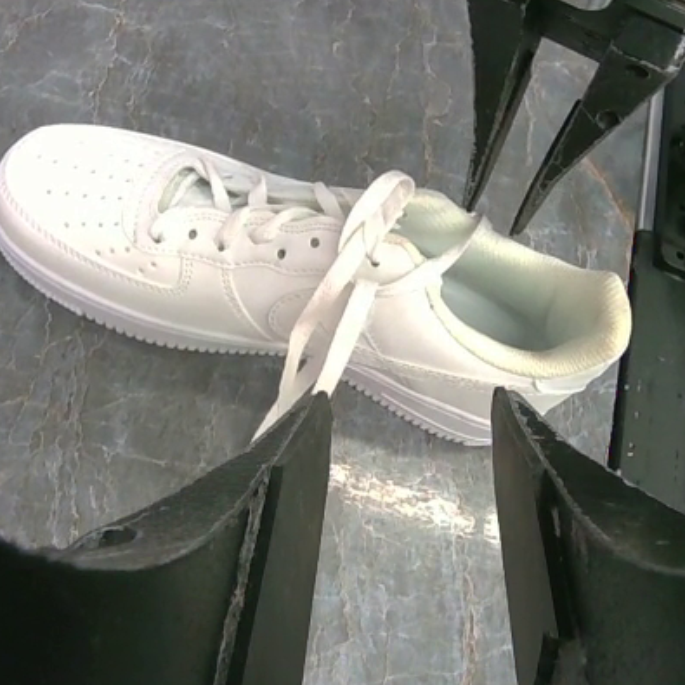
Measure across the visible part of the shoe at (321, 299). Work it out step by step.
True size ~ 26.9 cm
Edges: (2, 250), (625, 346)
Size in pixels = sqrt((625 - 2)**2 + (346 - 250)**2) = 630 px
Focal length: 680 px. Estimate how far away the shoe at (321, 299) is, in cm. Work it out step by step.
Depth = focal length * true size / size in pixels = 680 * 26.9 / 630 = 29.0 cm
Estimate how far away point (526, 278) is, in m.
0.310
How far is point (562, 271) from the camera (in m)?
0.300
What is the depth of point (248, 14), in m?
0.420
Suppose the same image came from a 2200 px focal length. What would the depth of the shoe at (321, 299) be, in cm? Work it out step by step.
Depth = focal length * true size / size in pixels = 2200 * 26.9 / 630 = 93.9 cm
